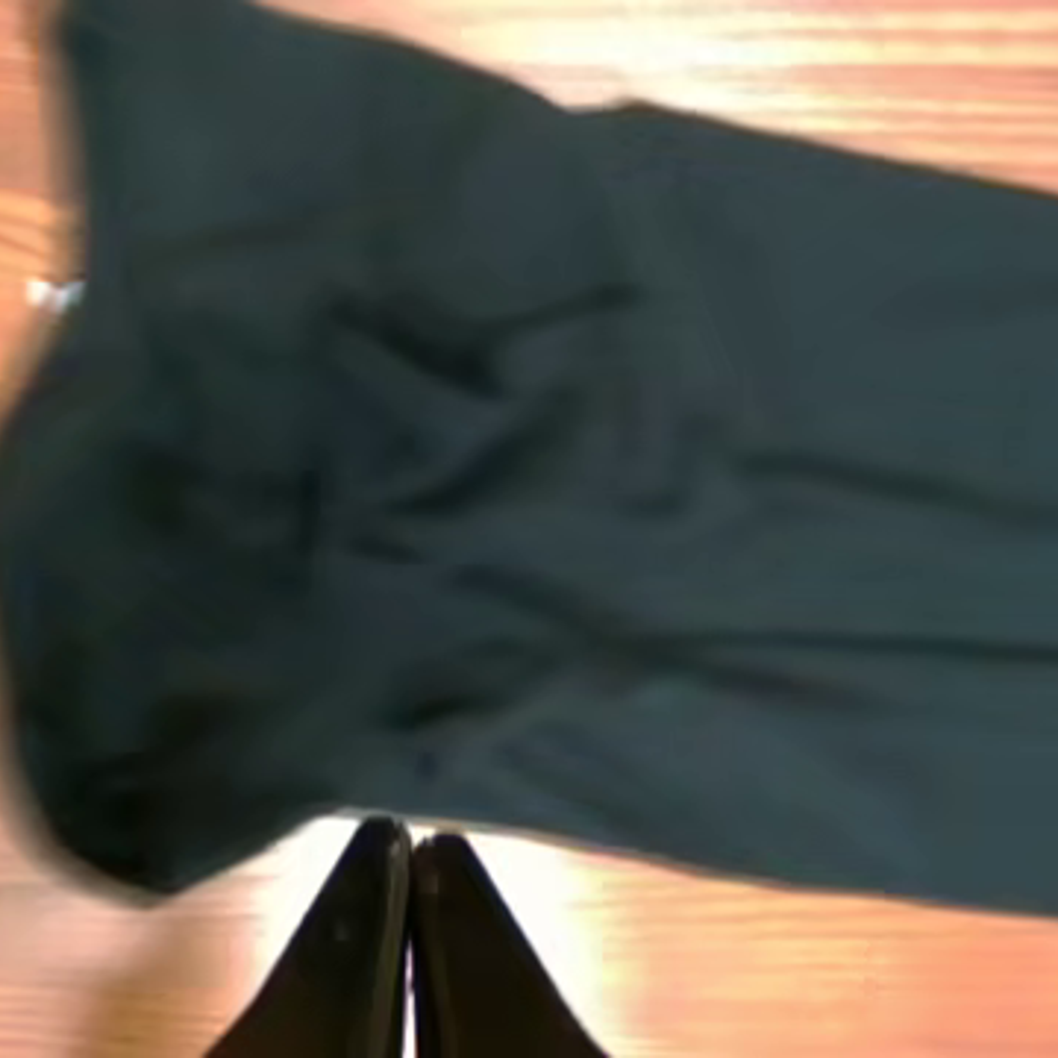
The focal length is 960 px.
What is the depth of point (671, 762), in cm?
35.1
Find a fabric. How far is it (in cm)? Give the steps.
Pixel: (671, 486)
Edges: (656, 855), (691, 116)
Apparent size = √((691 - 656)² + (855 - 116)²) = 740 px
Actual size ≈ 26.2 cm
Distance = focal length · actual size / apparent size = 960 · 26.2 / 740 = 34.0 cm
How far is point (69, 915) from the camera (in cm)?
35.0
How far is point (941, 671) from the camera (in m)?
0.353
